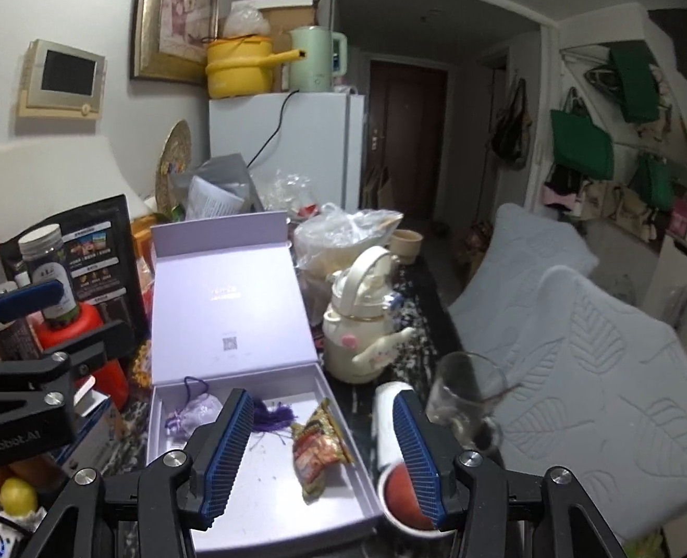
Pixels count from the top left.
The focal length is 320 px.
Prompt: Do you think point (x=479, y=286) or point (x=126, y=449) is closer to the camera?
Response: Point (x=126, y=449)

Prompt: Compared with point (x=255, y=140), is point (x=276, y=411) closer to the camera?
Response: Yes

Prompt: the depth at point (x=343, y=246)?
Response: 0.450 meters

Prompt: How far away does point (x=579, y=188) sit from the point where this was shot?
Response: 1.314 meters

